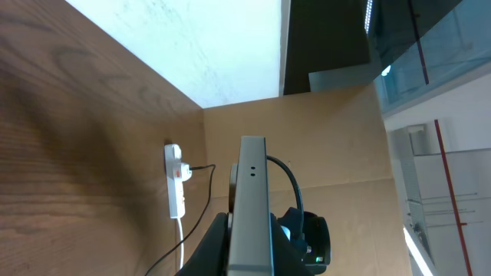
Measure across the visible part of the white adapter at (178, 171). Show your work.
Real span ≈ 20.4 cm
Edges: (176, 144), (182, 215)
Span in pixels = √((182 − 176)² + (215 − 144)²) = 71 px
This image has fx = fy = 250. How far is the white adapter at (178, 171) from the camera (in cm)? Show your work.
Depth = focal length × real span ÷ span in pixels = 250 × 20.4 ÷ 71 = 71.8 cm
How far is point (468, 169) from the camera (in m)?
2.593
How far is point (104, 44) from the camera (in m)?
0.490
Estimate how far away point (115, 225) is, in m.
0.454
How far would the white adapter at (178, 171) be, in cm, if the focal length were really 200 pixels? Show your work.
Depth = focal length × real span ÷ span in pixels = 200 × 20.4 ÷ 71 = 57.5 cm
